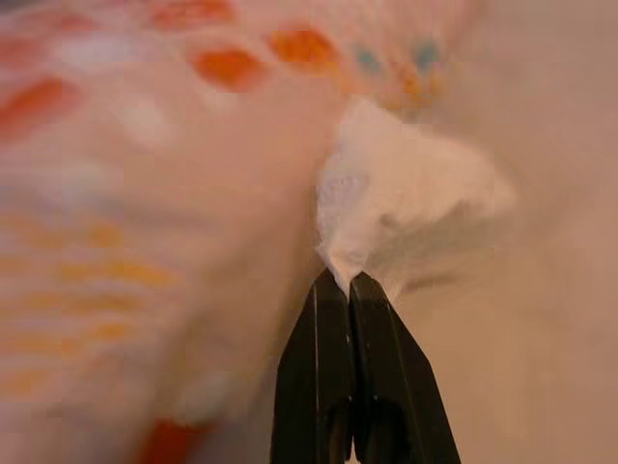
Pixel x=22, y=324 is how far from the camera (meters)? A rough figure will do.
0.11 m
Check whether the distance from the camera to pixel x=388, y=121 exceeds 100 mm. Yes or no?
yes
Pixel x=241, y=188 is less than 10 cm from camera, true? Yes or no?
no
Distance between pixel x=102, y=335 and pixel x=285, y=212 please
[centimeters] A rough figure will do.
7 cm
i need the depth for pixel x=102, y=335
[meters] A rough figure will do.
0.11 m
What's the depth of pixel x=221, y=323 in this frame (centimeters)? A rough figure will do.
13 cm
